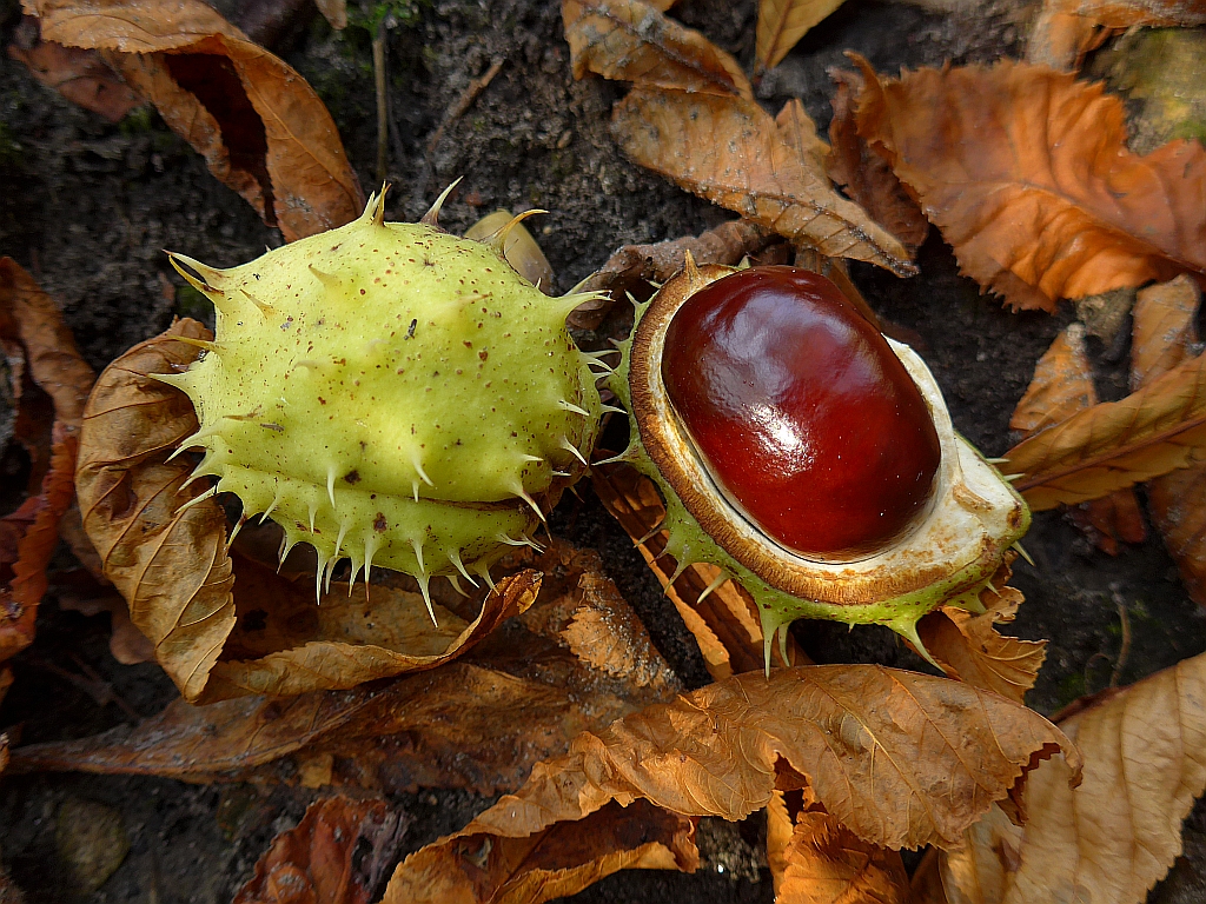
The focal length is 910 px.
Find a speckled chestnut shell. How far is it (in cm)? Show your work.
Position in the image: (784, 572)
Endpoints: (610, 385), (983, 584)
Size in pixels = sqrt((983 - 610)^2 + (584 - 385)^2) = 423 px
Physical size: about 5.8 cm
Distance = focal length * physical size / size in pixels = 910 * 5.8 / 423 = 12.5 cm
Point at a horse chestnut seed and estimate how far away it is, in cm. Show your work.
Position in the image: (801, 411)
Endpoints: (704, 288), (898, 537)
Size in pixels = sqrt((898 - 704)^2 + (537 - 288)^2) = 316 px
Physical size: about 4.0 cm
Distance = focal length * physical size / size in pixels = 910 * 4.0 / 316 = 11.5 cm
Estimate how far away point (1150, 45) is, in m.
0.143
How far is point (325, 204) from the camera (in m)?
0.136
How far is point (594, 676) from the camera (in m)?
0.137
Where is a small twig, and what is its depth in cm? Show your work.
Position in the image: (382, 104)
Endpoints: (382, 22), (383, 184)
Size in pixels = sqrt((383 - 382)^2 + (184 - 22)^2) = 162 px
Physical size: about 2.5 cm
Distance = focal length * physical size / size in pixels = 910 * 2.5 / 162 = 14.0 cm
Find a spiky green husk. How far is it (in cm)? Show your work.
Position in the image: (391, 397)
Endpoints: (210, 346), (587, 451)
Size in pixels = sqrt((587 - 210)^2 + (451 - 346)^2) = 391 px
Physical size: about 4.4 cm
Distance = focal length * physical size / size in pixels = 910 * 4.4 / 391 = 10.2 cm
